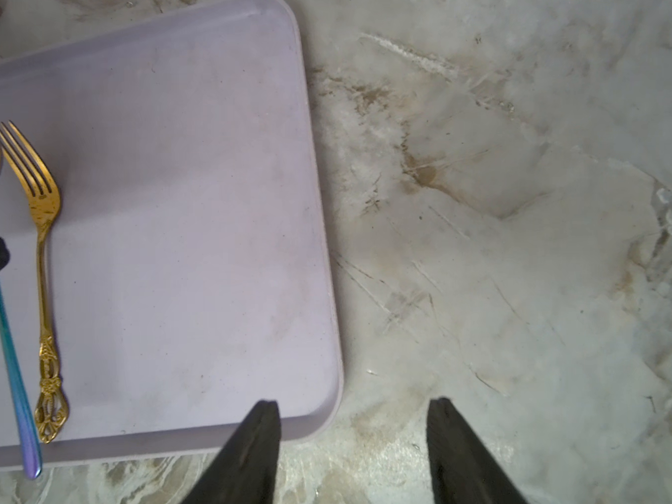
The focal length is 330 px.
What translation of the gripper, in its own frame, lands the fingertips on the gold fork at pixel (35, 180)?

Left 23.2 centimeters, then up 0.9 centimeters, then forward 16.5 centimeters

